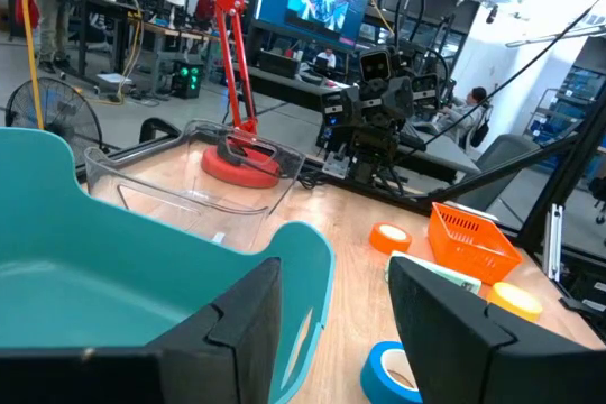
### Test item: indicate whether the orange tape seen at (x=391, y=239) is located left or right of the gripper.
right

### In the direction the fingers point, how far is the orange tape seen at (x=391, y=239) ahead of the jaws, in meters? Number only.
0.385

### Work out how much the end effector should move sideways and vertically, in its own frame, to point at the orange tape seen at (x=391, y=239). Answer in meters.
0.121 right; 0.172 down

